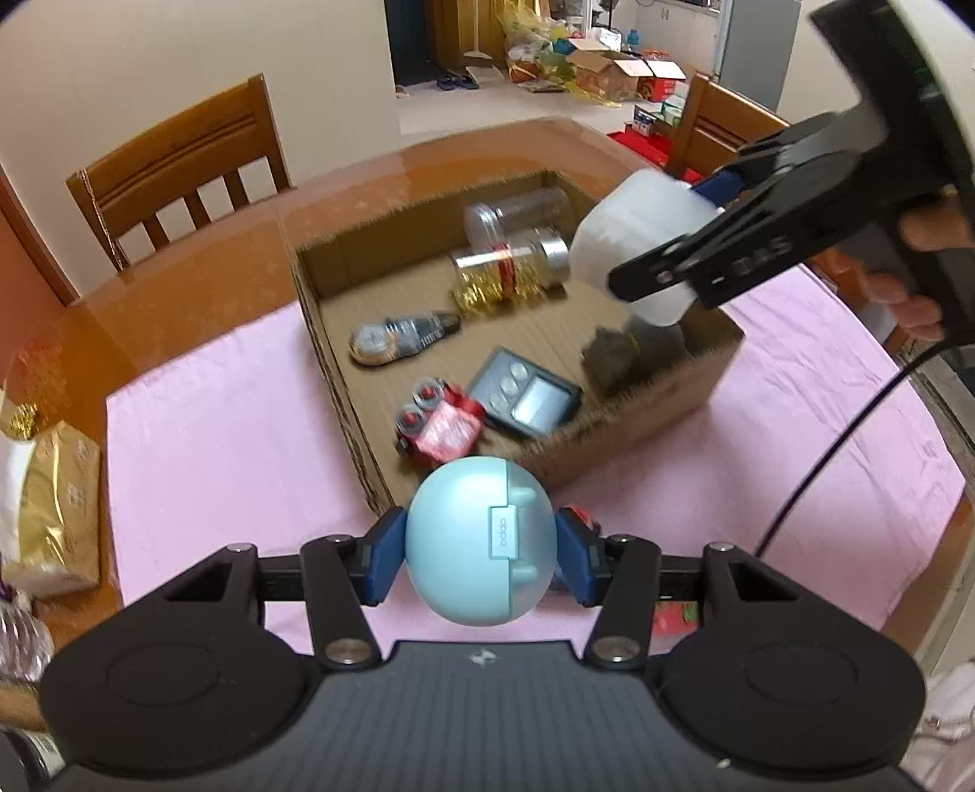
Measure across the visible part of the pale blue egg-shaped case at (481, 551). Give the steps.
Real size ~ 5.6 cm
Edge pixels: (481, 456), (481, 627)
Size in the image = 627 - 456 = 171 px
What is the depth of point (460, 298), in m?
0.357
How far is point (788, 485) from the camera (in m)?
0.283
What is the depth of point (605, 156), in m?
0.545
